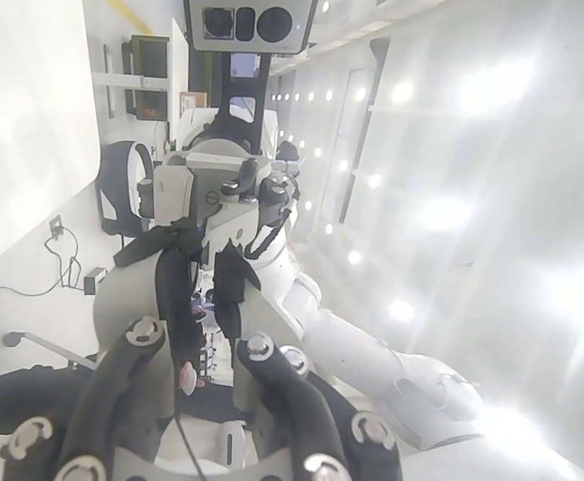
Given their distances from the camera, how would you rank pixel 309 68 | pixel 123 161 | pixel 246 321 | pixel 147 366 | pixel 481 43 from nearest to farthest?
1. pixel 147 366
2. pixel 246 321
3. pixel 123 161
4. pixel 481 43
5. pixel 309 68

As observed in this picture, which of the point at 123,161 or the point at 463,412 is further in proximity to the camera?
the point at 123,161

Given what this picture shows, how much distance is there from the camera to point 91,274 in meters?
1.92

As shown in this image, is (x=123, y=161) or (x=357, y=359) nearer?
(x=357, y=359)

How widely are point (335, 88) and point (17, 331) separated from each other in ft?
21.18

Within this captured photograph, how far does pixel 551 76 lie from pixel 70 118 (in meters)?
5.31

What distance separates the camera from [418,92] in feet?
18.09

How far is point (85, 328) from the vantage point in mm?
1861

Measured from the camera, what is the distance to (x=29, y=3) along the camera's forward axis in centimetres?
29.4

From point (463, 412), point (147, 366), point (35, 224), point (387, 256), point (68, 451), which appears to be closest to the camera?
point (68, 451)

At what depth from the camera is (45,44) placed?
0.32m

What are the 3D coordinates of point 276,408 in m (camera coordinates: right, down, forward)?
(-0.005, 0.041, 0.077)

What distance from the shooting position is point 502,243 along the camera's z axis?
15.600 ft

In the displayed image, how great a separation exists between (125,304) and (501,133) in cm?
538.2

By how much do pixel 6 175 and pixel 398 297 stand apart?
18.852 feet

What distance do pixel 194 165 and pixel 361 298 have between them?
19.832 feet

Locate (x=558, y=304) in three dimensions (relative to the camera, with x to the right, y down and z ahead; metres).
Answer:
(2.780, 0.746, 4.347)

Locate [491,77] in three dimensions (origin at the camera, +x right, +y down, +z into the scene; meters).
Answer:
(2.285, -1.949, 4.863)

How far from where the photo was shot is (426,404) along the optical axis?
0.51 m

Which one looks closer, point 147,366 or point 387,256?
point 147,366

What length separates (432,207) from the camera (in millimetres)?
5318

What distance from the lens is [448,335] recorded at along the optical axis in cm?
511.8

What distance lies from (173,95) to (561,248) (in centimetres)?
445.4
